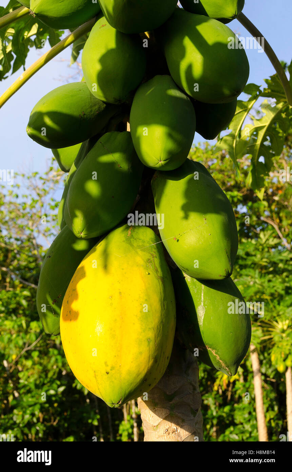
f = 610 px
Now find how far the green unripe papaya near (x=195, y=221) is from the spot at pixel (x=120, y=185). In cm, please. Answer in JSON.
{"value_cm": 14.4}

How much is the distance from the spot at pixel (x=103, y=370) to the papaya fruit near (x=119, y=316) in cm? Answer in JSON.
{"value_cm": 7.9}

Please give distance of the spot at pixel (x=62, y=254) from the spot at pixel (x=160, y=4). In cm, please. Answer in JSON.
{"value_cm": 42.1}

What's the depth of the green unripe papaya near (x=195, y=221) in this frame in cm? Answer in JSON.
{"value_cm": 90.4}

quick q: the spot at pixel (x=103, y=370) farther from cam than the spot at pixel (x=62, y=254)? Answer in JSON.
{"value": false}

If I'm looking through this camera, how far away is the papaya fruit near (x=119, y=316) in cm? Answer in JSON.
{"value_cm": 86.0}

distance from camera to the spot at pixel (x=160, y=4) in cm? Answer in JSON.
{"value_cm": 91.5}

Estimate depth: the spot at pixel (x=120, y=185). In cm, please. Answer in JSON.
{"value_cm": 96.9}

